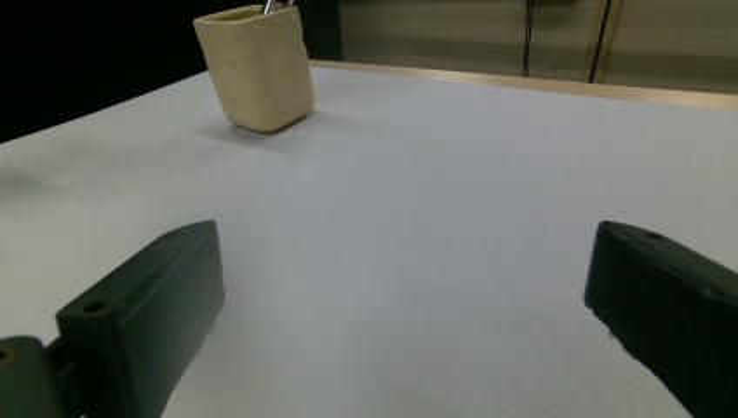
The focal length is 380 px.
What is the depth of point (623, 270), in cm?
8.0
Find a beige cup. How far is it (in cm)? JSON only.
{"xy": [253, 46], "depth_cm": 33.6}
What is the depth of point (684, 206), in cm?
22.9
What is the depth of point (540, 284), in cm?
19.5
